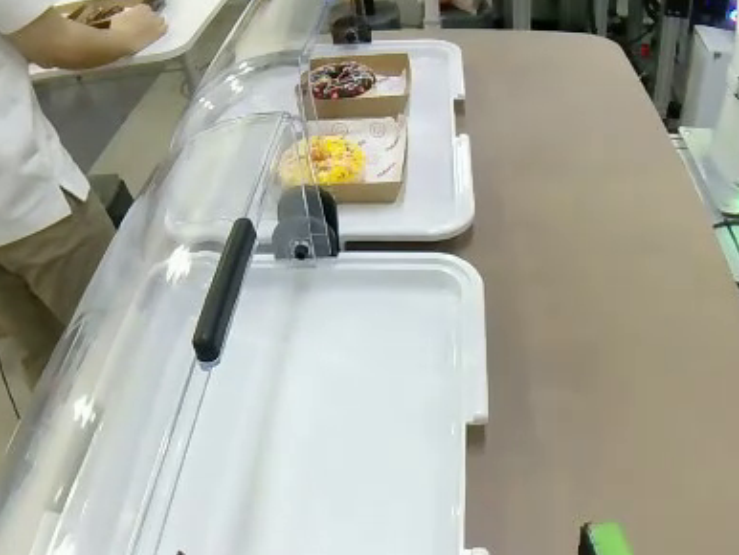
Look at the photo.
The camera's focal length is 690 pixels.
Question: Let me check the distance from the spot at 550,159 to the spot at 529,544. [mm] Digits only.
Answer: 467

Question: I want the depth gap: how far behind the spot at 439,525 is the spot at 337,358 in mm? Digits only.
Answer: 116

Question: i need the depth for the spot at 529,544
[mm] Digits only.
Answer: 429

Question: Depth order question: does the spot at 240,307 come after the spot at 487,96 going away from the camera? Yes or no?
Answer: no

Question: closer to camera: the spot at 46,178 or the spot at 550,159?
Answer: spot at 550,159

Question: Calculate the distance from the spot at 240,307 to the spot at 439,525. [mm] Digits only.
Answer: 271

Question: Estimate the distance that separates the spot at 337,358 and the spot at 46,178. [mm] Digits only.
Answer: 603

